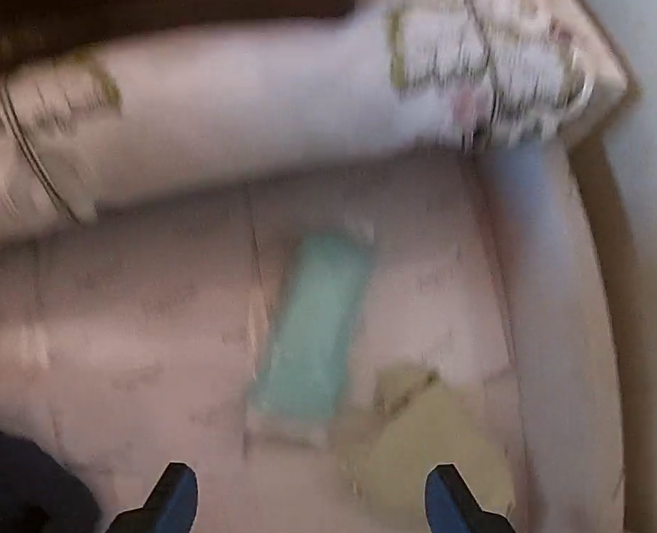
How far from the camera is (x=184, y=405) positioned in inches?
8.69

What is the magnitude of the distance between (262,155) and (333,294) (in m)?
0.094

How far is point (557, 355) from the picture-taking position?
7.65 inches

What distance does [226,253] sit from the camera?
253 millimetres

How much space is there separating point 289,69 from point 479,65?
0.075m

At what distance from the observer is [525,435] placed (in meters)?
0.225

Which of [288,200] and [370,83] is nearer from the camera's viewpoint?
[370,83]

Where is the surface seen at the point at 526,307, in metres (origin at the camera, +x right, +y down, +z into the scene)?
(0.110, 0.019, 0.225)

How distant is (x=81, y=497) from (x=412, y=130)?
0.825 ft

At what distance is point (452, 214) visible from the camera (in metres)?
0.269

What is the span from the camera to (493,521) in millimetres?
78

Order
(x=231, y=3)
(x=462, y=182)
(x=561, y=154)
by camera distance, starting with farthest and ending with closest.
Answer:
(x=462, y=182) > (x=561, y=154) > (x=231, y=3)

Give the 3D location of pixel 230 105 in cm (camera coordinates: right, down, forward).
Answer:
(-3.4, -6.0, 15.0)

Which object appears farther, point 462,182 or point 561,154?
point 462,182

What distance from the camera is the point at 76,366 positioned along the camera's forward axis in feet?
0.729

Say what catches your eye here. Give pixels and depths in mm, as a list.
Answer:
- flowery pillow (242, 93): 149 mm
- pale green folded cloth (313, 341): 224 mm
- brown box (114, 1): 134 mm

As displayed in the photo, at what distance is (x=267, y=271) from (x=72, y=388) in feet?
0.447

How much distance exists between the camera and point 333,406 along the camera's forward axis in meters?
0.219
